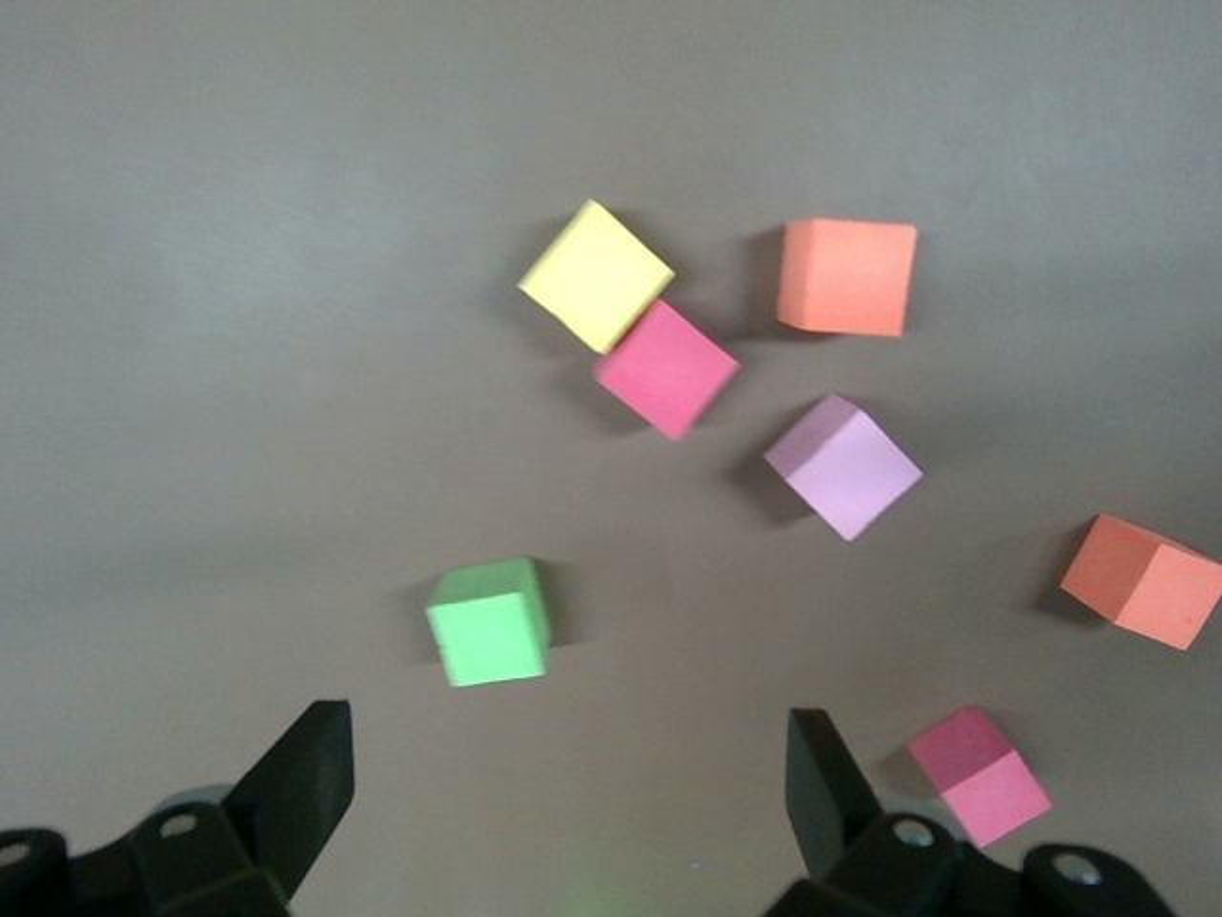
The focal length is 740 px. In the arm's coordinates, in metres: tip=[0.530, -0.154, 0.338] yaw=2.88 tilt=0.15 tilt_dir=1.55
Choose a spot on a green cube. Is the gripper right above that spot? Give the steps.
Green cube: pixel (491, 619)
Going straight down, the gripper lands at: (582, 442)
Error right in the picture ≈ -0.061 m
Error up in the picture ≈ -0.101 m
Picture right, in the arm's axes = (cos(yaw), sin(yaw)) = (cos(2.88), sin(2.88)) = (-0.966, 0.259)
Picture up, in the arm's axes = (-sin(yaw), cos(yaw)) = (-0.259, -0.966)
Move = error right * picture right + error up * picture up = -0.061 * (-0.966, 0.259) + (-0.101) * (-0.259, -0.966) = (0.085, 0.082) m
Goal = tip + move = (0.530, -0.154) + (0.085, 0.082) = (0.615, -0.072) m
Length of the move = sqrt(0.085^2 + 0.082^2) = 0.118 m
Lined up (within 0.02 m)? 0.118 >= 0.02, so no
